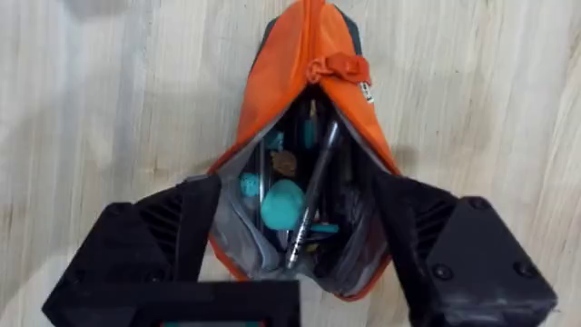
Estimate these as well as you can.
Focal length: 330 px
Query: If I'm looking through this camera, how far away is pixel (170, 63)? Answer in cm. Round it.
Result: Close to 29 cm.
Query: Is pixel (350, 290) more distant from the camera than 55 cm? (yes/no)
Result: no
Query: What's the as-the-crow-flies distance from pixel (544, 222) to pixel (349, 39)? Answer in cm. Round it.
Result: Best guess: 25 cm.
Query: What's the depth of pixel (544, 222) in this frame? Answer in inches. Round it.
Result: 12 in.
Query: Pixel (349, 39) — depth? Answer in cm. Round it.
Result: That's 24 cm.
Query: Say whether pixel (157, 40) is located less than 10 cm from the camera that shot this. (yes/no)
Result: no
